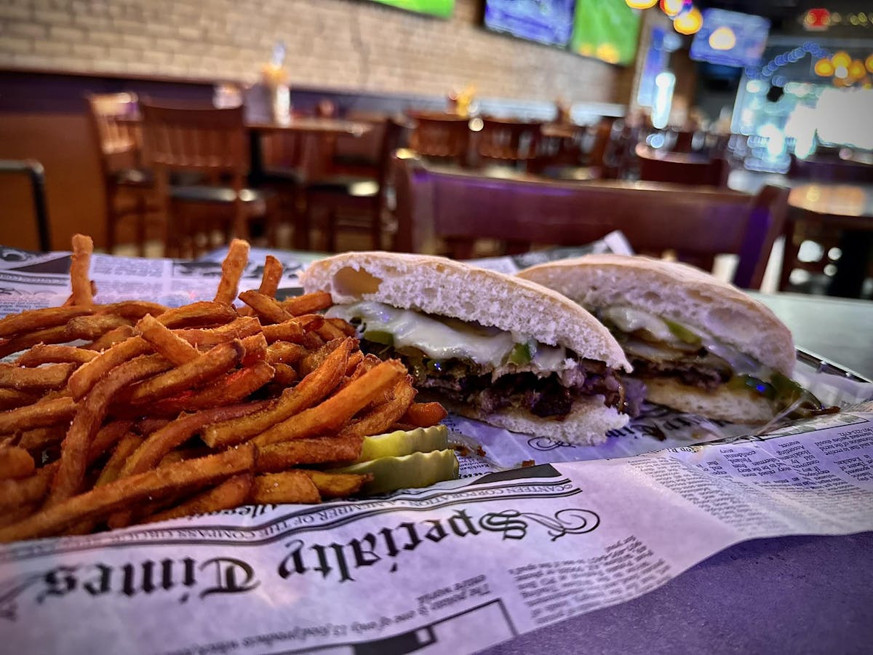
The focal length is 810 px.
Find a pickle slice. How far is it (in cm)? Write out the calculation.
Location: (405, 471)
Opposite edges: (329, 471), (457, 464)
Apparent size = √((457 − 329)² + (471 − 464)²) = 128 px
Real size ≈ 3.6 cm
Depth = focal length × real size / apparent size = 810 × 3.6 / 128 = 22.8 cm
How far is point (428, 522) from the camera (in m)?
0.198
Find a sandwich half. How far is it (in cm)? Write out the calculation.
Location: (484, 340)
Opposite edges: (311, 265), (630, 403)
Apparent size = √((630 − 311)² + (403 − 265)²) = 348 px
Real size ≈ 13.2 cm
Depth = focal length × real size / apparent size = 810 × 13.2 / 348 = 30.7 cm
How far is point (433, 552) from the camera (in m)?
0.191
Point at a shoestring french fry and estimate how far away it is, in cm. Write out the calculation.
Location: (336, 405)
Opposite edges: (257, 444), (404, 367)
Apparent size = √((404 − 257)² + (444 − 367)²) = 166 px
Real size ≈ 4.6 cm
Depth = focal length × real size / apparent size = 810 × 4.6 / 166 = 22.4 cm
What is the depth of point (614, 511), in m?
0.211
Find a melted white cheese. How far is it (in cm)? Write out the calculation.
Location: (445, 335)
Opposite edges: (330, 309), (566, 365)
Apparent size = √((566 − 330)² + (365 − 309)²) = 243 px
Real size ≈ 9.3 cm
Depth = focal length × real size / apparent size = 810 × 9.3 / 243 = 31.0 cm
